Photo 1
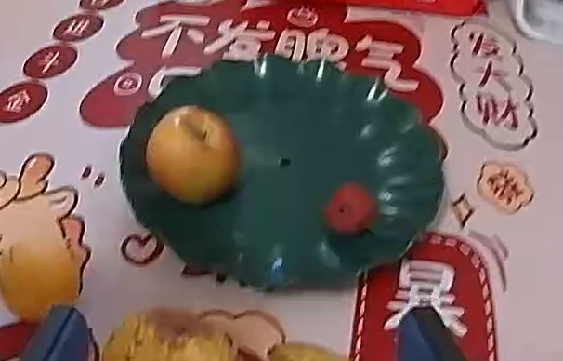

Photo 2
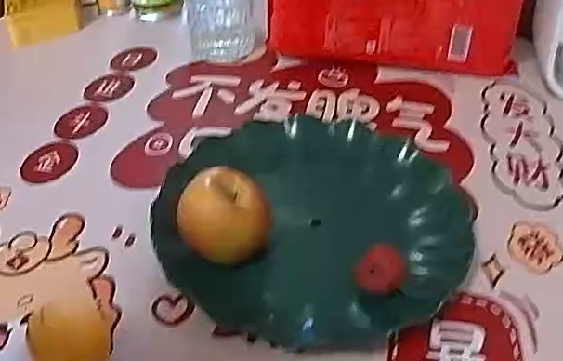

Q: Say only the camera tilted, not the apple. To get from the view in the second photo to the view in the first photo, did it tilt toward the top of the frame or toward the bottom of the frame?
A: Toward the bottom of the frame
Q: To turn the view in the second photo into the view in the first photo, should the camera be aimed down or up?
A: Down
